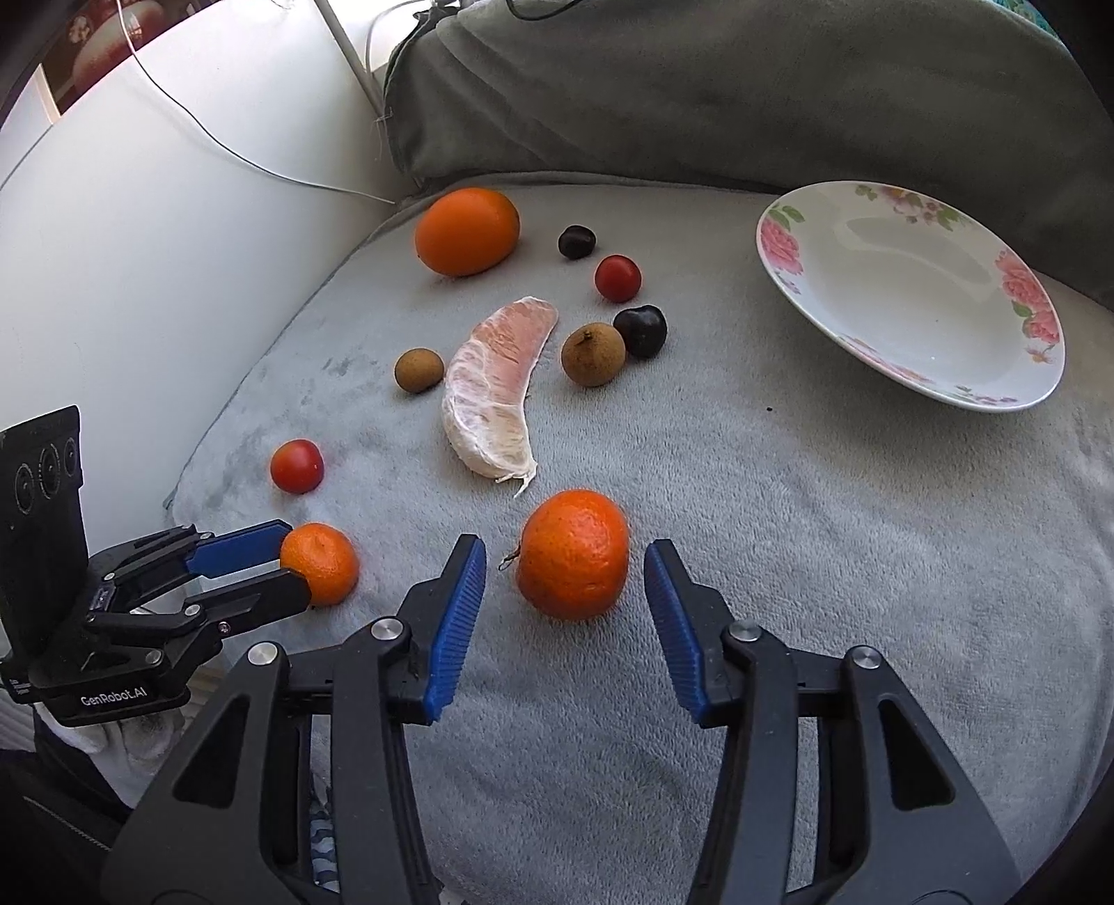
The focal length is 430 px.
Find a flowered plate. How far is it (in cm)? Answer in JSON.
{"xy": [911, 284], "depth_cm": 16.4}
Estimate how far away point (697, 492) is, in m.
0.150
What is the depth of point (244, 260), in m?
0.318
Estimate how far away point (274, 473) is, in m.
0.203
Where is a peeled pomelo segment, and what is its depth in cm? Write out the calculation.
Pixel: (489, 372)
Opposite edges: (443, 385), (525, 396)
Span in pixels = sqrt((525 - 443)^2 + (396 - 385)^2) = 83 px
Physical span ≈ 3.9 cm
Depth = focal length * physical span / span in pixels = 430 * 3.9 / 83 = 20.2 cm
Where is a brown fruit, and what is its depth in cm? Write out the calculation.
Pixel: (593, 353)
Opposite edges: (564, 370), (622, 340)
Span in pixels = sqrt((622 - 564)^2 + (370 - 340)^2) = 65 px
Physical span ≈ 2.8 cm
Depth = focal length * physical span / span in pixels = 430 * 2.8 / 65 = 18.5 cm
